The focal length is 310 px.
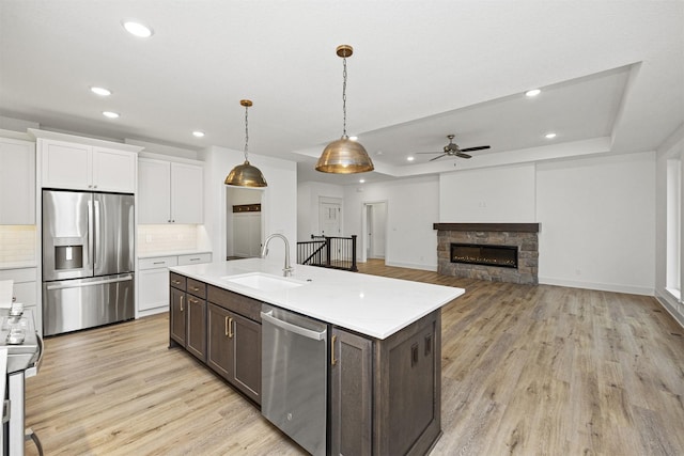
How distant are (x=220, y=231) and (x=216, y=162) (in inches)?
46.5

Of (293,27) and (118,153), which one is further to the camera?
(118,153)

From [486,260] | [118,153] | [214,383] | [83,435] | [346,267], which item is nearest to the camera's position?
[83,435]

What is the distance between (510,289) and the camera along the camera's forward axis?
616 cm

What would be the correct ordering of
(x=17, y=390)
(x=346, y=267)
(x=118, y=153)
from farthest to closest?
(x=346, y=267)
(x=118, y=153)
(x=17, y=390)

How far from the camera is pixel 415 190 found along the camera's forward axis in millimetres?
8867

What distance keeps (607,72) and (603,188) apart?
13.3 feet

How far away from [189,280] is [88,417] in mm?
1200

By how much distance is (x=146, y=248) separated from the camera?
4.92 m

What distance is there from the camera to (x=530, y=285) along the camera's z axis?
21.5 ft

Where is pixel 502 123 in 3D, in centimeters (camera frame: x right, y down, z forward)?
(244, -159, 463)

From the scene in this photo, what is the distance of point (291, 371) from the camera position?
1.83 m

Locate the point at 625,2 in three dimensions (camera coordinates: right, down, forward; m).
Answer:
(1.67, -1.33, 1.80)

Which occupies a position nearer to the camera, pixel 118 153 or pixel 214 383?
pixel 214 383

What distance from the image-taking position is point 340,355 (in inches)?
63.1

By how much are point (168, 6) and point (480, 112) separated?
3734mm

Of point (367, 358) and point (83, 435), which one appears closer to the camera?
point (367, 358)

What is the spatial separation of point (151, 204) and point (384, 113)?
12.2 ft

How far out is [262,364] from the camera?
2059 mm

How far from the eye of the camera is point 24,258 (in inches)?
150

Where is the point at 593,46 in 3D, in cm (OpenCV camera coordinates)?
(185, -133, 224)

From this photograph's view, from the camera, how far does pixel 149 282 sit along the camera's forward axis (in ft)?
14.8

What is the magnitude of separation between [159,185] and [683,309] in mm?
7509
